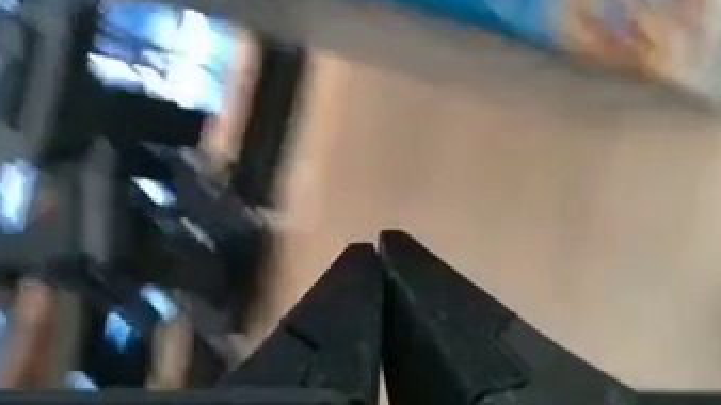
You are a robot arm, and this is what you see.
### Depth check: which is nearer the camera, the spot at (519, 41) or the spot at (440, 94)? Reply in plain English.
The spot at (519, 41), it seems.

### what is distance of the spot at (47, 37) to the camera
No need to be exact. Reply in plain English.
Looks like 88 cm.

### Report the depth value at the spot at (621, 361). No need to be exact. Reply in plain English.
13 cm.

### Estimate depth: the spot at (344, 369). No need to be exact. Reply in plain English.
Somewhere near 6 cm.

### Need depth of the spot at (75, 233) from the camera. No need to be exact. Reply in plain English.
About 50 cm from the camera.

